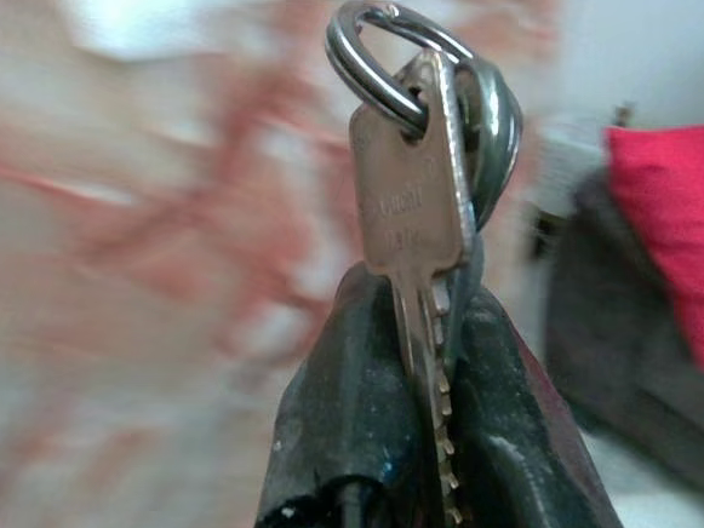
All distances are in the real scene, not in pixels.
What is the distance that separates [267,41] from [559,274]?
88.2 cm

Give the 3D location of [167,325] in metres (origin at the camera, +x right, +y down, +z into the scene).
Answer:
(-0.053, 0.018, 0.142)

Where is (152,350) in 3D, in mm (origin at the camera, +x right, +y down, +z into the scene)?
(-58, 25, 142)

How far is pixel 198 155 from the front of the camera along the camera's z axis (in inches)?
4.97

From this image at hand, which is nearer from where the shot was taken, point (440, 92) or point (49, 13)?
point (440, 92)

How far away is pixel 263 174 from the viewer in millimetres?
139

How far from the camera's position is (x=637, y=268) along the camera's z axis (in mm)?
785

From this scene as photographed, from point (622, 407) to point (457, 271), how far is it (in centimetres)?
98.2

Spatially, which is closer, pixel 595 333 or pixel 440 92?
pixel 440 92

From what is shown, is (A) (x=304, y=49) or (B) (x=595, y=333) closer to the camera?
(A) (x=304, y=49)

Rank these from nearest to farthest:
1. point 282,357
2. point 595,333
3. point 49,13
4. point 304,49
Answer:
point 49,13, point 304,49, point 282,357, point 595,333

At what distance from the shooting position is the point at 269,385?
0.176 metres

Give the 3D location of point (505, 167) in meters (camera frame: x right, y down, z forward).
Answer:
(0.020, -0.012, 0.062)

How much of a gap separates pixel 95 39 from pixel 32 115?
21 mm

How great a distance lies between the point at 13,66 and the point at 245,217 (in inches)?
2.48

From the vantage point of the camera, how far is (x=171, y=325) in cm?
14.3

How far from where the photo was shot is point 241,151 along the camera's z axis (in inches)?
5.23

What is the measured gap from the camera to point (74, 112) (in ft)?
0.349

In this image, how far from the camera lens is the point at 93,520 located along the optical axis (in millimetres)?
156

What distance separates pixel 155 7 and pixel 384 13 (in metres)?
0.059

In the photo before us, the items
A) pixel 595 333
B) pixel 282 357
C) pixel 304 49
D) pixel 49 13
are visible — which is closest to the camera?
pixel 49 13

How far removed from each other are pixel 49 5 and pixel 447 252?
0.311ft

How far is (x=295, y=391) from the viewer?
0.064 meters
